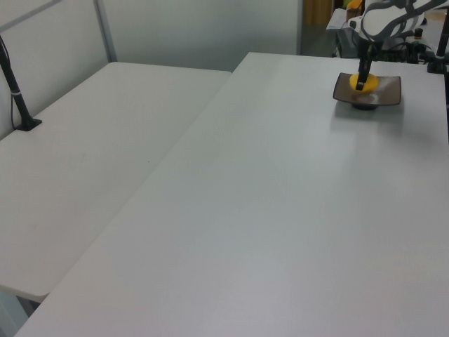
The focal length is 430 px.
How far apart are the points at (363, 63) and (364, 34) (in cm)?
9.6
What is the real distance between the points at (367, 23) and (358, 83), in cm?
27.8
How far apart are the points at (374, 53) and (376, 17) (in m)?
0.214
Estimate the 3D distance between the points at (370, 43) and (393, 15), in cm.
23.7
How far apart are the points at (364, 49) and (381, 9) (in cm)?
21.5
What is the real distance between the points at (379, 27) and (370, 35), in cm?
3.7
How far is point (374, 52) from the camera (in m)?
1.329
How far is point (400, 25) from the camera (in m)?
1.151
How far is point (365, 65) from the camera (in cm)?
134.3
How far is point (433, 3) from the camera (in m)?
1.013
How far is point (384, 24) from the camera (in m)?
1.126
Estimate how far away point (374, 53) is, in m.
1.333
